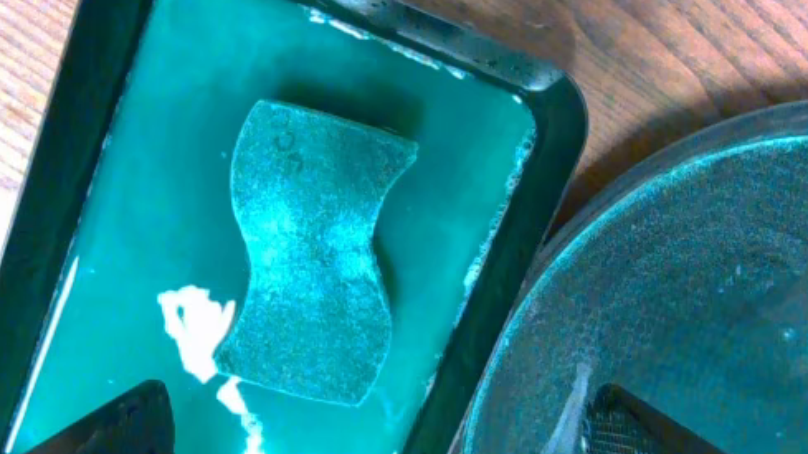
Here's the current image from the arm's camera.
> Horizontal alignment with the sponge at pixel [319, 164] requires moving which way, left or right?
For the sponge, it's left.
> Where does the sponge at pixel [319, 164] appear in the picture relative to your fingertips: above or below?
In the picture, the sponge at pixel [319, 164] is above the fingertips.
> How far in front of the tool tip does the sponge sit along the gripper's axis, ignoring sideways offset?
5.1 inches along the approach axis.
